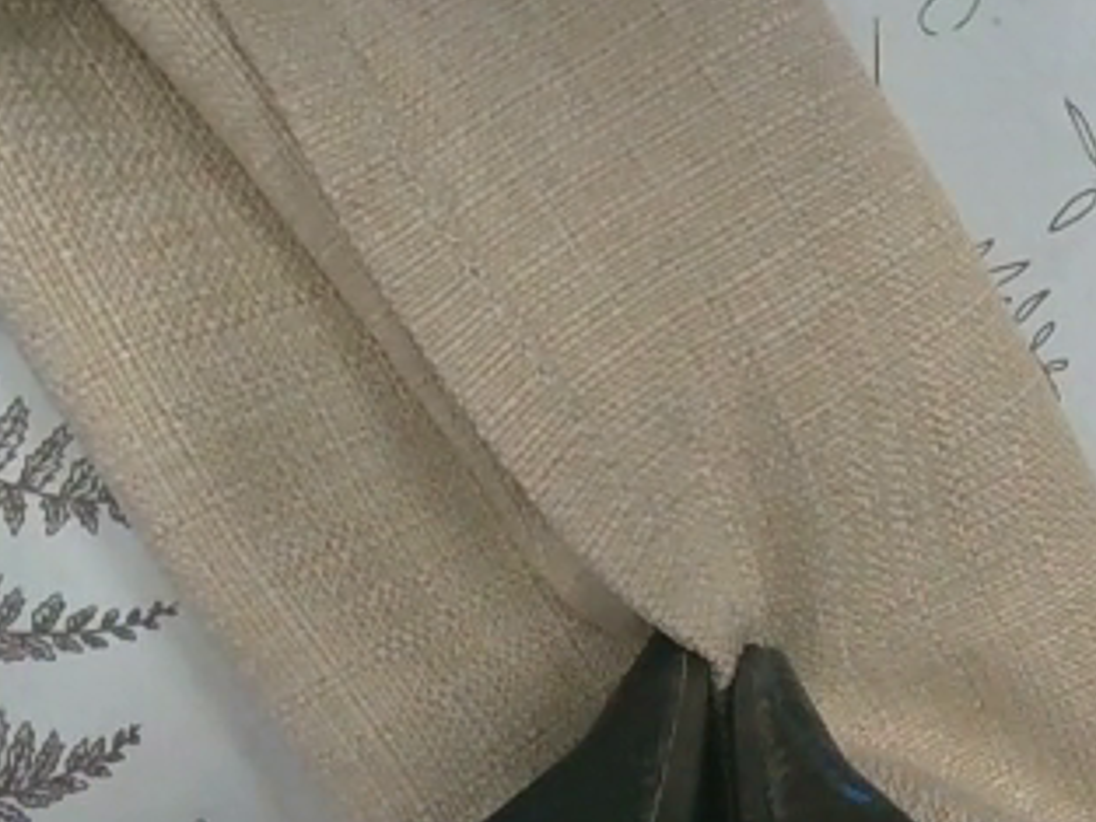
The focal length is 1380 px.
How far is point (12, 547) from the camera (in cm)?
13.3
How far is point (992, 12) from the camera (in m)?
0.177
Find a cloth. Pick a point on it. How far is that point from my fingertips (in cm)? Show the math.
Where the fingertips would meet: pixel (719, 675), depth ≈ 14.9 cm
Cloth: pixel (467, 250), depth ≈ 13.0 cm
Forward = object depth − fingertip depth = 13.0 − 14.9 = -1.9 cm
Right of the fingertips ≈ -2.4 cm
Down from the fingertips ≈ -4.3 cm
Straight-line distance = √(forward² + right² + down²) = √((-1.9)² + (-2.4)² + (-4.3)²) = 5.3 cm
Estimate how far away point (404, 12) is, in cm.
13.1
